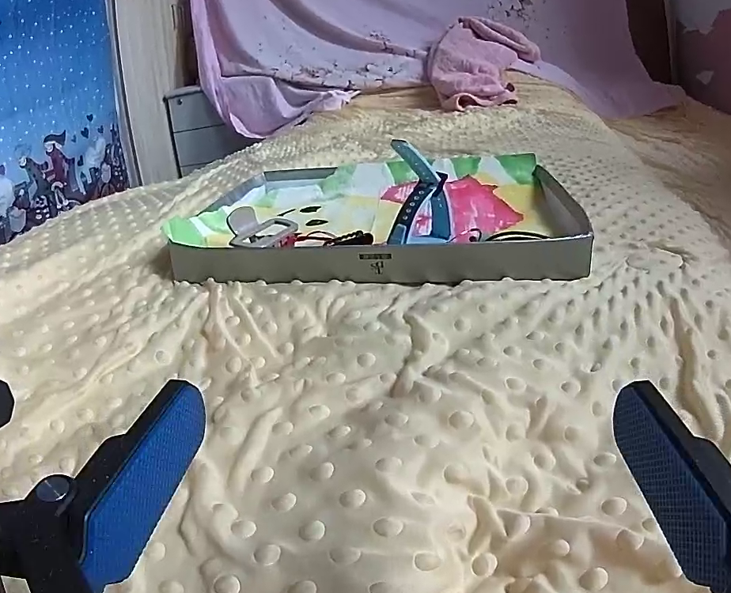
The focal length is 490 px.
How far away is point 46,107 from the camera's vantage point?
930 mm

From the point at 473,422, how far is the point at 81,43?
1.345 m

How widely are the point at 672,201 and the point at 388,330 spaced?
40.1cm

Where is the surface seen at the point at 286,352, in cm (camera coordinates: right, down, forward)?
(-5.0, 3.5, 30.3)

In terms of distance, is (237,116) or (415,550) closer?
(415,550)

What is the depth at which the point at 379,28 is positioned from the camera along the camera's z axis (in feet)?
4.928

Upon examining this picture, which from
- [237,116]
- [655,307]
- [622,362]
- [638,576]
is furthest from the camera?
[237,116]

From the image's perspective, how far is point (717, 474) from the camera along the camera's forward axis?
64 millimetres

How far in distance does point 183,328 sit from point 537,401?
238 mm

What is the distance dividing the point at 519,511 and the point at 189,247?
0.311 metres

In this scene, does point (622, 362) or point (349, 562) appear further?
point (622, 362)

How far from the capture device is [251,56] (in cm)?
145.5

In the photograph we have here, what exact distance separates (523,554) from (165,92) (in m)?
1.757

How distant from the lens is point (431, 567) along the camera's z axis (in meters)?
0.166

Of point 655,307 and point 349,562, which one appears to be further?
point 655,307

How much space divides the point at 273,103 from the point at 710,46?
1525 millimetres

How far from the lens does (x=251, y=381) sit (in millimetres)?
277

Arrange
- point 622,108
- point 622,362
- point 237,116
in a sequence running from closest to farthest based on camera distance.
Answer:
point 622,362, point 622,108, point 237,116

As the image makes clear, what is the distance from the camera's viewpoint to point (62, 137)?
0.995 m

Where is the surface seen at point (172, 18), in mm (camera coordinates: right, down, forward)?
(-741, -997, 1480)

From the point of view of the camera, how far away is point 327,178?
58.3 cm

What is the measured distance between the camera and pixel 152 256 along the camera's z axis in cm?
44.4

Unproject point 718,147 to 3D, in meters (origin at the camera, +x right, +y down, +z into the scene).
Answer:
(0.797, -0.320, 0.848)
